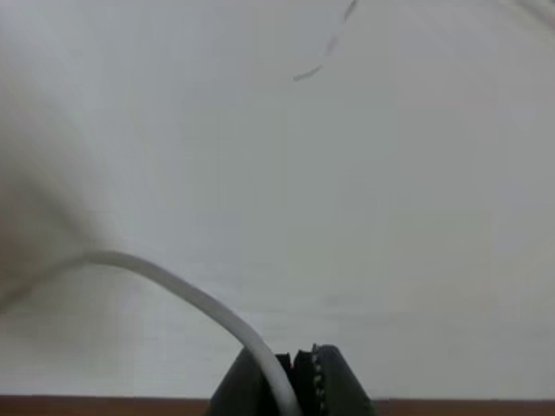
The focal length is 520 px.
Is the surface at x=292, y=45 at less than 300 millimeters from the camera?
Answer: yep
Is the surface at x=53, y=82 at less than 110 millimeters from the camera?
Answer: nope
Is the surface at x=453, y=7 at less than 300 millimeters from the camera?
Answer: yep
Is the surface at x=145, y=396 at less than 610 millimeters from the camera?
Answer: yep
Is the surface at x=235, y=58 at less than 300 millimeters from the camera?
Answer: yep
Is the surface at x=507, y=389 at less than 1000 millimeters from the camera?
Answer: yep
